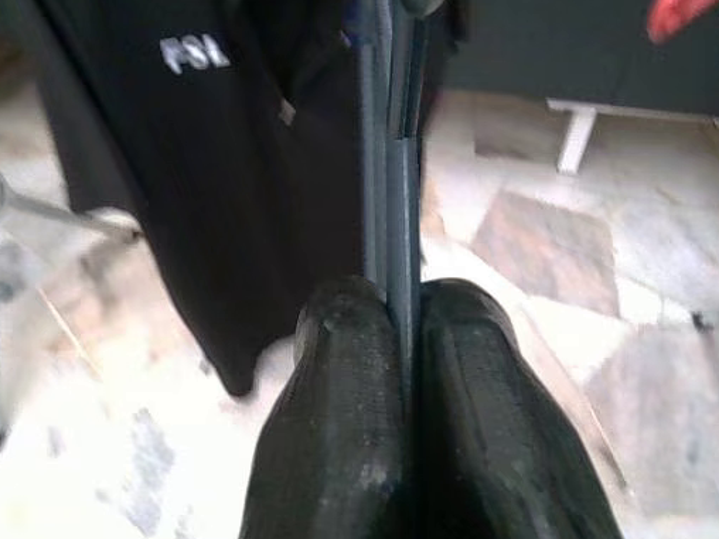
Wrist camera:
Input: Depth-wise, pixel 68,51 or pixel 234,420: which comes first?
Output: pixel 68,51
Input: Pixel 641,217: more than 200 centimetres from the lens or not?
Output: no
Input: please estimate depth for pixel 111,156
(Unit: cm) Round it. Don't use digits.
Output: forty-two centimetres
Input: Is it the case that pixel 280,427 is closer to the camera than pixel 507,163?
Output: yes
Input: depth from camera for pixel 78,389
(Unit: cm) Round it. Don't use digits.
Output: eighty-nine centimetres
